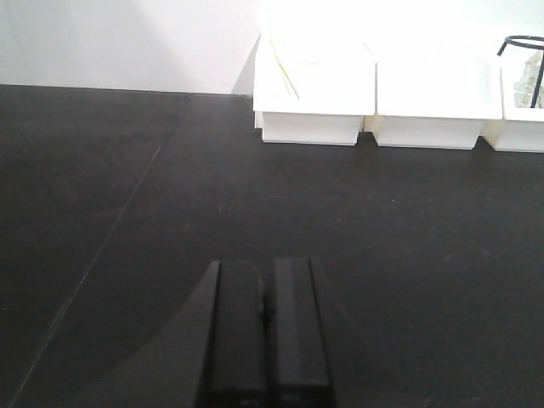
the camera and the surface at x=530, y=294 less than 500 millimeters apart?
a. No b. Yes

b

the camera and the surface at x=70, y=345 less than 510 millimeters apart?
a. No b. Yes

b

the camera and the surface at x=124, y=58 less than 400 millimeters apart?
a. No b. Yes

a

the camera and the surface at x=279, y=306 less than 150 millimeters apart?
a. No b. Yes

b

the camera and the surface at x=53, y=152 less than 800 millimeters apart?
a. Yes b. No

a

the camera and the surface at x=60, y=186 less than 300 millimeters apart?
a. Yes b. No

b

